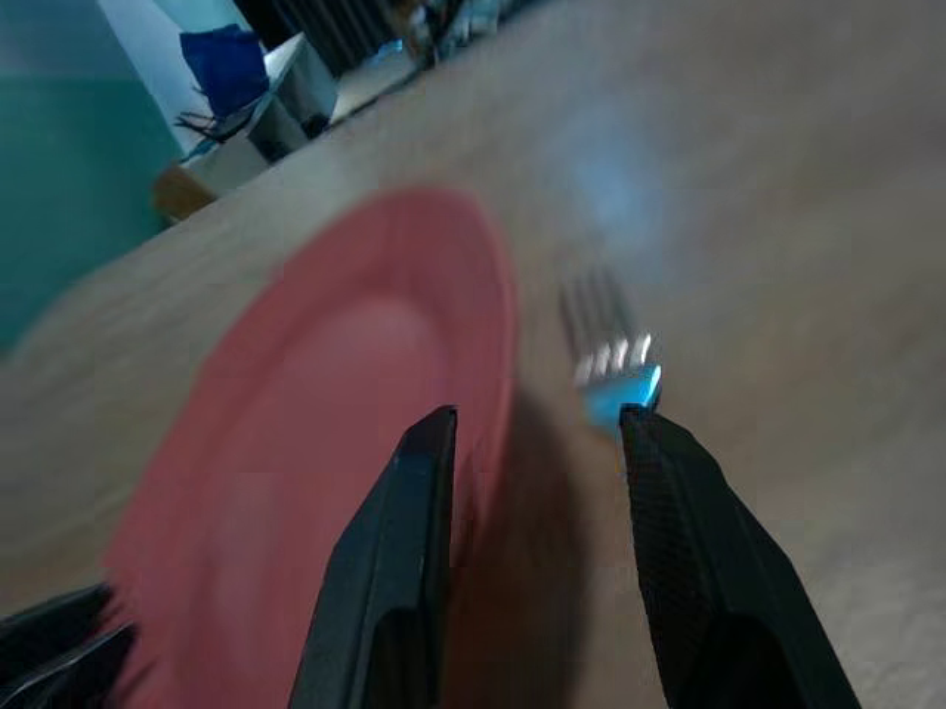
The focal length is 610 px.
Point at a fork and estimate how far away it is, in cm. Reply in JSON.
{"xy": [615, 372], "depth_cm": 16.8}
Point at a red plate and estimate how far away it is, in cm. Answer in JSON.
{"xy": [386, 324], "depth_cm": 20.6}
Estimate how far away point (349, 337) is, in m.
0.221
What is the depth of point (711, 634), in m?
0.065
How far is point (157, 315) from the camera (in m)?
0.465
